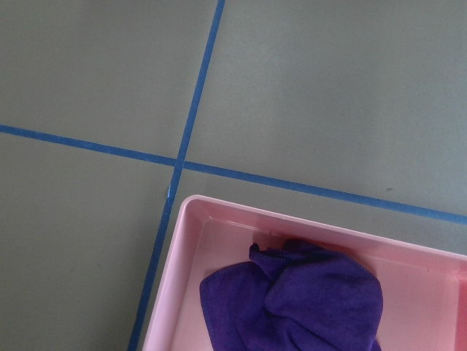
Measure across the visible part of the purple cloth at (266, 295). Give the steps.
Actual span ≈ 19.2 cm
Edges: (201, 295), (381, 295)
Span in pixels = 381 − 201 = 180 px
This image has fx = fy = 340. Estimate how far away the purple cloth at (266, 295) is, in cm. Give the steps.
Distance from the camera = focal length × actual span / span in pixels = 340 × 19.2 / 180 = 36.3 cm
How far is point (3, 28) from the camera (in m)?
0.477
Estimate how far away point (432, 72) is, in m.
0.446
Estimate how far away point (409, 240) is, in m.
0.397
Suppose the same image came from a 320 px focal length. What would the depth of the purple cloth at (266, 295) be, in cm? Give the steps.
Distance from the camera = focal length × actual span / span in pixels = 320 × 19.2 / 180 = 34.1 cm
